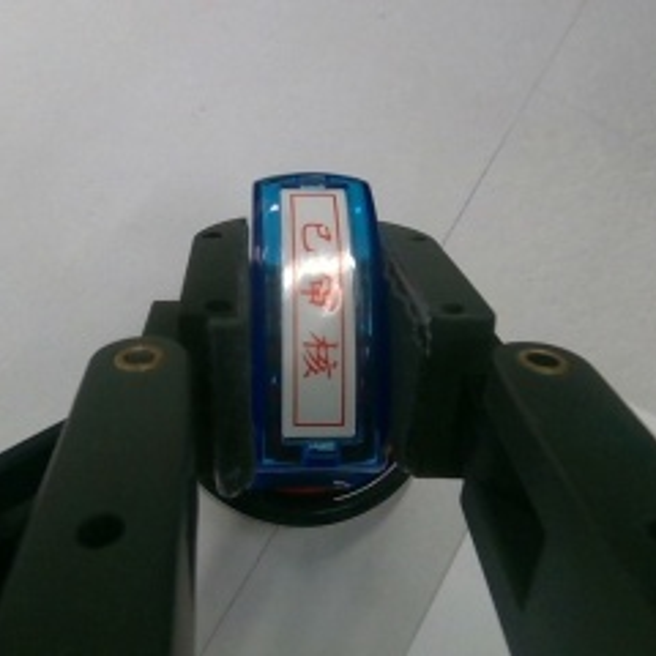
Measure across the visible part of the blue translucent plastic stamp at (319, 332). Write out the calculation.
Real size: about 5.7 cm
Edge pixels: (319, 173), (319, 490)
Size in the image = 490 - 173 = 317 px
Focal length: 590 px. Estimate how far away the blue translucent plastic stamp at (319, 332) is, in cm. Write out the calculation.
Depth = focal length * real size / size in the image = 590 * 5.7 / 317 = 10.6 cm
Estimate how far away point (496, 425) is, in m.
0.077
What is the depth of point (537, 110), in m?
0.202
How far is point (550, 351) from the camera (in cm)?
8.1
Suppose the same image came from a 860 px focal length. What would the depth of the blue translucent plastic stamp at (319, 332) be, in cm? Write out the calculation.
Depth = focal length * real size / size in the image = 860 * 5.7 / 317 = 15.5 cm
